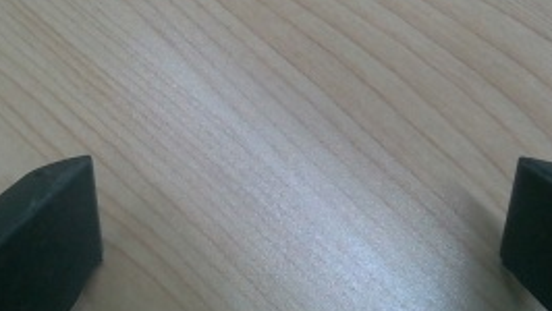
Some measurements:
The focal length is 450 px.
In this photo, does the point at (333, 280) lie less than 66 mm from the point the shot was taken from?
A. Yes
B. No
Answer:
B
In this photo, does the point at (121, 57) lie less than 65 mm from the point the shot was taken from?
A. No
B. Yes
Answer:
A
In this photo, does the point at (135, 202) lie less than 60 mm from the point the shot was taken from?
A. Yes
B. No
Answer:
B
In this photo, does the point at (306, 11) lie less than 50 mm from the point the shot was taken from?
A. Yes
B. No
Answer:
B
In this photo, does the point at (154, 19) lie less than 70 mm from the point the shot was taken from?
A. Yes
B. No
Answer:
B
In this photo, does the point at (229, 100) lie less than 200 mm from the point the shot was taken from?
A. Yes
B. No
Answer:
A
